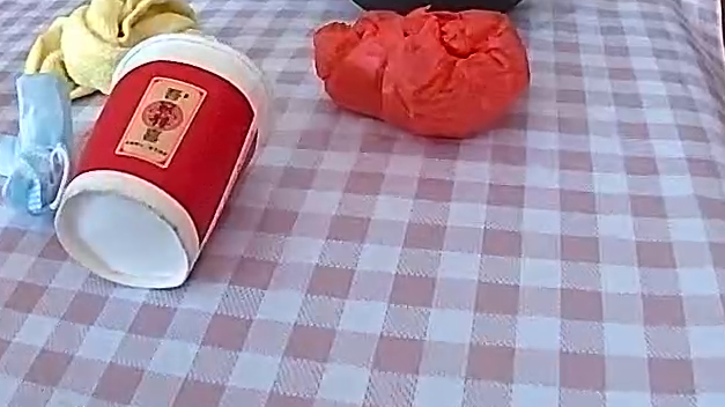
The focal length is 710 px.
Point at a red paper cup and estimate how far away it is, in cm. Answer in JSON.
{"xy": [180, 123], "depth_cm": 23.5}
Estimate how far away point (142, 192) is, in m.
0.215
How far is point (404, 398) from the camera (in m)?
0.207
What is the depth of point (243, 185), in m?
0.294
